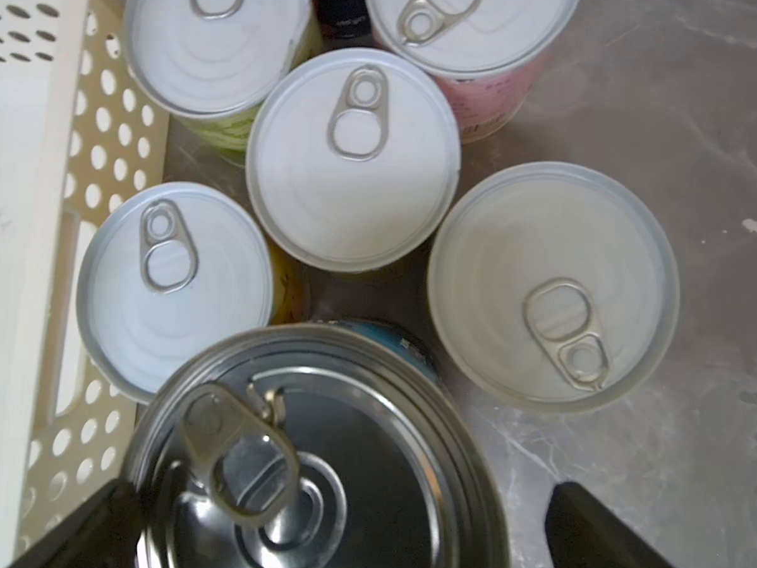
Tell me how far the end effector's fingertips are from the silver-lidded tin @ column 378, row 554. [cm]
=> 1.4 centimetres.
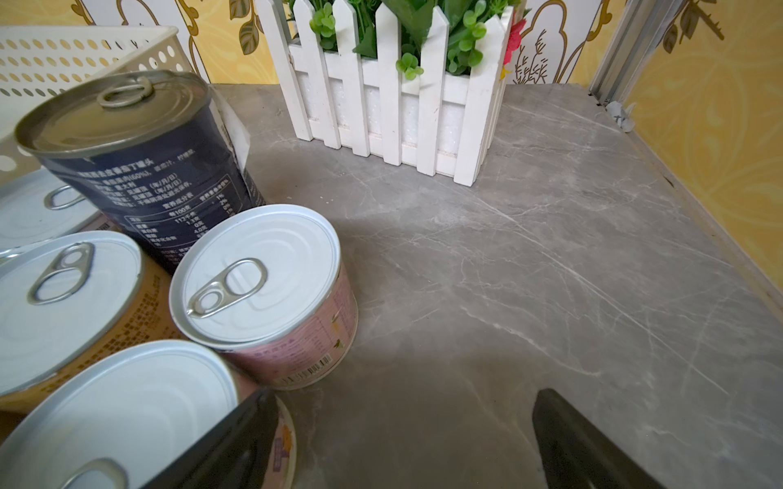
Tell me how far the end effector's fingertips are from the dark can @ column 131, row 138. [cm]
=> 14.3 centimetres.
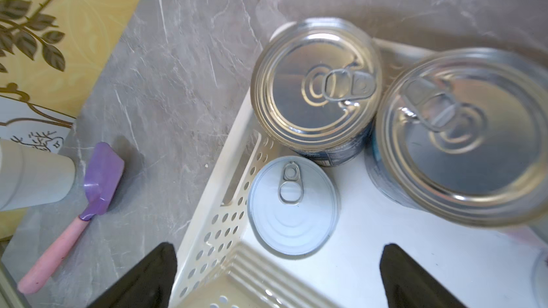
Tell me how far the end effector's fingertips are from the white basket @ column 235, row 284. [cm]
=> 18.2 centimetres.
